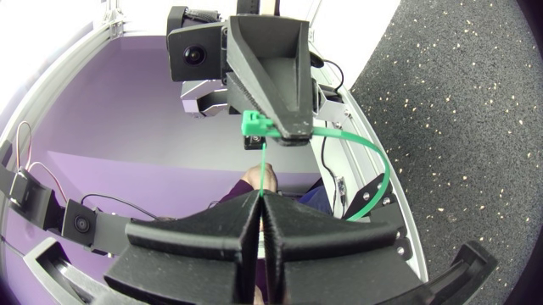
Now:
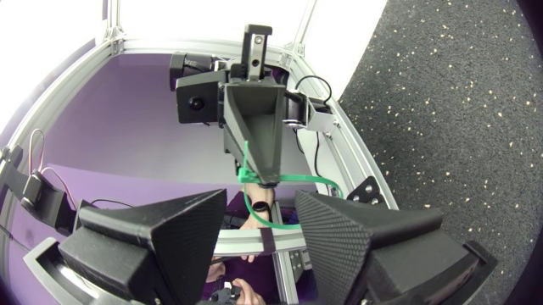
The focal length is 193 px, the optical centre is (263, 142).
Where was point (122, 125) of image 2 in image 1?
[123, 110]
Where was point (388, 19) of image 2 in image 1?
[407, 7]
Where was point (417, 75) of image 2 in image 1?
[438, 69]
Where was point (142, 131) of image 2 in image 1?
[143, 116]
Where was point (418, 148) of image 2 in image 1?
[436, 147]
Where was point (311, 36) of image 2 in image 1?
[321, 21]
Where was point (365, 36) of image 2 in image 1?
[383, 23]
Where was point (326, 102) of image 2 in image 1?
[337, 90]
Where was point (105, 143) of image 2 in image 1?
[105, 128]
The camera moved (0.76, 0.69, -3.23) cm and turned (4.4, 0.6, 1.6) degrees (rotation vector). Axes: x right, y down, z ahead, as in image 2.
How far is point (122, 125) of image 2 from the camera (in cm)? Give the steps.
Match in image 1: (123, 110)
Lens distortion: too large to triangulate
Depth ~ 143.4 cm
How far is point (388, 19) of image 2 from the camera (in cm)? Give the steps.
Match in image 1: (407, 7)
Lens distortion: too large to triangulate
Depth ~ 27.5 cm
